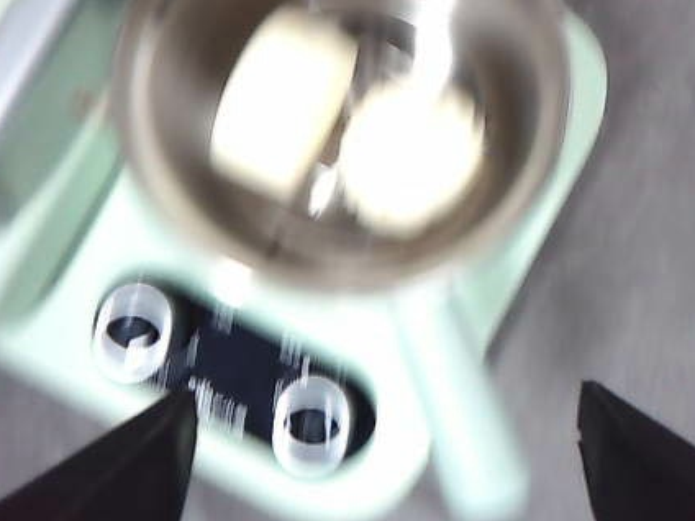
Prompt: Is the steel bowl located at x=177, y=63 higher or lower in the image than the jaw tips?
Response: higher

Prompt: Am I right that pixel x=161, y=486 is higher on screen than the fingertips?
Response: no

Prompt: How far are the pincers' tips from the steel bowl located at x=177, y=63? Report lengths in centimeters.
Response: roughly 17.1 centimeters

